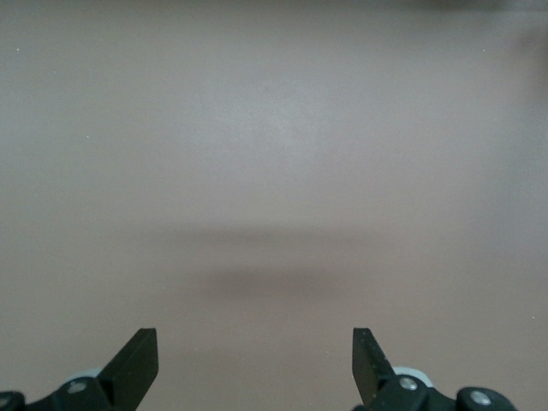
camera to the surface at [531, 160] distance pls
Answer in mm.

~562 mm

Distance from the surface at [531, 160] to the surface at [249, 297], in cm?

~53.9 cm

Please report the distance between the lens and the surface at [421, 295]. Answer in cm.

~58.8 cm

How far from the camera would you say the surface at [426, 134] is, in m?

~0.555 m

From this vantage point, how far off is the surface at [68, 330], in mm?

~585 mm

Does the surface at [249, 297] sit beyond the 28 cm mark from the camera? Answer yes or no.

yes

